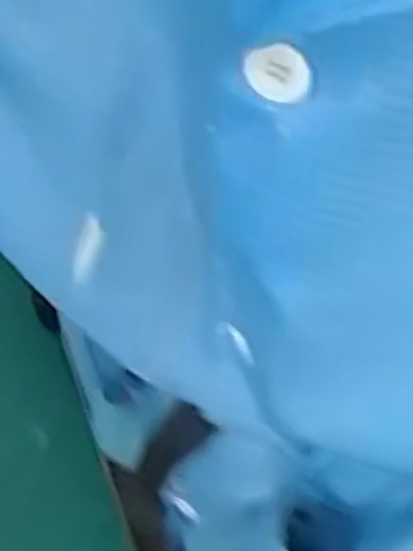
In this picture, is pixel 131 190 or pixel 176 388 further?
pixel 176 388

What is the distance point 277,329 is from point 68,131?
0.356 feet

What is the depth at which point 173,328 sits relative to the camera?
0.38 m

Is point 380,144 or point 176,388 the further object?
point 176,388

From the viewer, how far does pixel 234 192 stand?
0.976ft

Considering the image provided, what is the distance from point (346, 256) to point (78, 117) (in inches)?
4.78

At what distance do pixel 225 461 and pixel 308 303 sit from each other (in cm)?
21.5

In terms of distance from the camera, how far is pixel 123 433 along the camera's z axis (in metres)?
0.54

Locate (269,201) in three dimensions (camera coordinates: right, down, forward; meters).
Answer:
(0.019, -0.023, 0.283)

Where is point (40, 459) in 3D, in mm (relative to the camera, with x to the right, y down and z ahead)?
(-123, 136, 667)

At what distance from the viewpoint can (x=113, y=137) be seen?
0.34 metres

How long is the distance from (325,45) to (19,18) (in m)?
0.13

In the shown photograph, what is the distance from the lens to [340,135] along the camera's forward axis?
256 millimetres

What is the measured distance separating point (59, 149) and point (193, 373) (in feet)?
0.38

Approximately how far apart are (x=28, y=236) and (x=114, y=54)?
7.9 centimetres

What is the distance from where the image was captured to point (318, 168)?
0.870ft

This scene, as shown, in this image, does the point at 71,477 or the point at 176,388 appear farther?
the point at 71,477

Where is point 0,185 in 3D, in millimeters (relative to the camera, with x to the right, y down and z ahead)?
(-80, -35, 346)

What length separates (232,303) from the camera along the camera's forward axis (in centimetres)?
35.6

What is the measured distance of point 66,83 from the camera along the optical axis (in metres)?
0.33

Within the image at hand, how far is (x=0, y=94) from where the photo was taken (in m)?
0.34

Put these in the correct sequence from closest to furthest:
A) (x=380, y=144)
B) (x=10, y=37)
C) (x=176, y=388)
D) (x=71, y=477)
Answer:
1. (x=380, y=144)
2. (x=10, y=37)
3. (x=176, y=388)
4. (x=71, y=477)

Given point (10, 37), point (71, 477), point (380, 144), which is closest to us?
point (380, 144)
